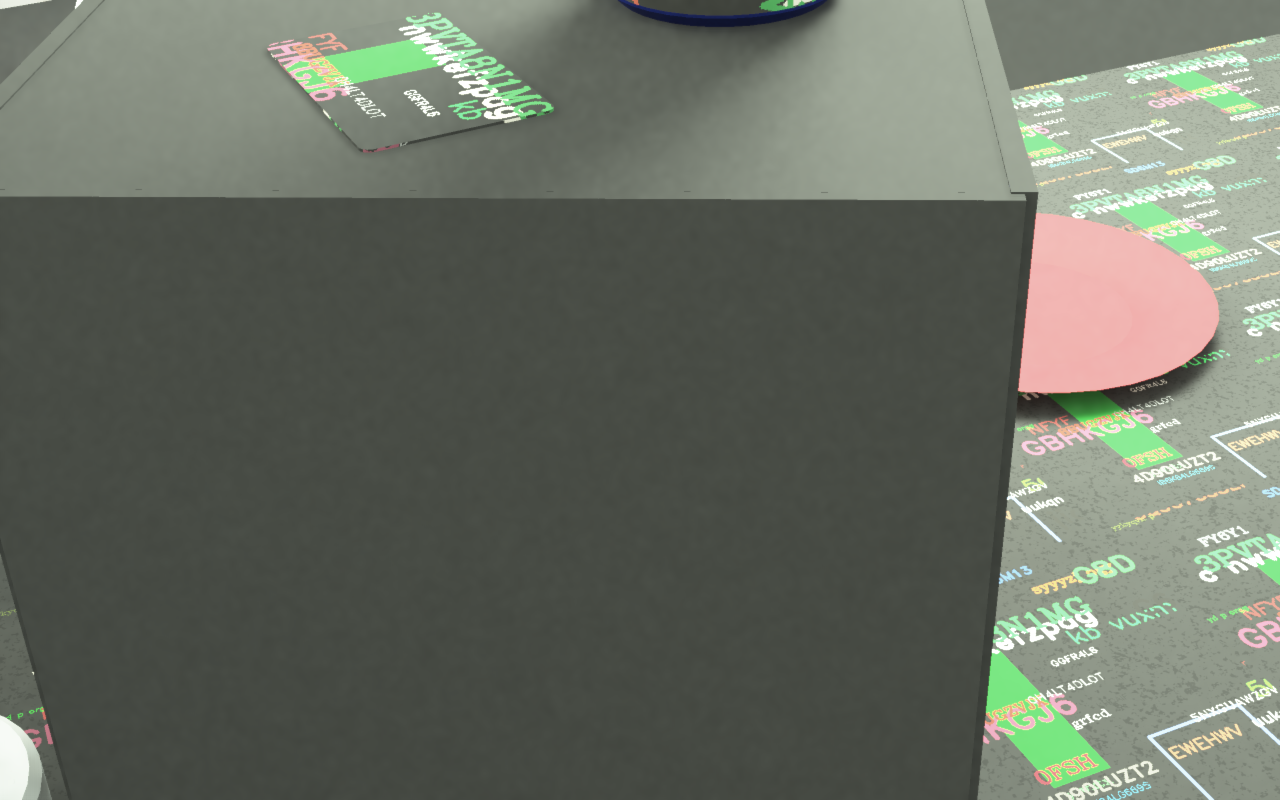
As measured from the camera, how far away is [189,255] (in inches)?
17.06

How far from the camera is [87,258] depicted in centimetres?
43.6

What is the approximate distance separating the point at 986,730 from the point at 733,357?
0.35 metres

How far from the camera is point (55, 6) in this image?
341.3 centimetres

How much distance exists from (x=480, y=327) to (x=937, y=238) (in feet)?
0.37

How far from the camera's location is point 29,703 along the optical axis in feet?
2.49

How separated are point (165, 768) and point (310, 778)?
0.04 meters

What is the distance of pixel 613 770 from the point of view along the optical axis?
20.31 inches

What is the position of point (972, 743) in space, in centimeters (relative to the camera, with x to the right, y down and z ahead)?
(9.5, 9.8, 50.1)

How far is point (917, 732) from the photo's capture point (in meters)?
0.50

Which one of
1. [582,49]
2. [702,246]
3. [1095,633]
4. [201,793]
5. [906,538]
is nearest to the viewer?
[702,246]

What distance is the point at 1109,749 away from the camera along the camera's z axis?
28.17 inches

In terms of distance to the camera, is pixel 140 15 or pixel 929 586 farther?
pixel 140 15

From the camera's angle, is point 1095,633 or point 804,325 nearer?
point 804,325

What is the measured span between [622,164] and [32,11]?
3255 millimetres

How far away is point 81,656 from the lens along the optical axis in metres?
0.51

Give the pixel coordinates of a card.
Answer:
(406, 82)

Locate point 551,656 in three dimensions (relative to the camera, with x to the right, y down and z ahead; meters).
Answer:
(-0.025, 0.072, 0.494)
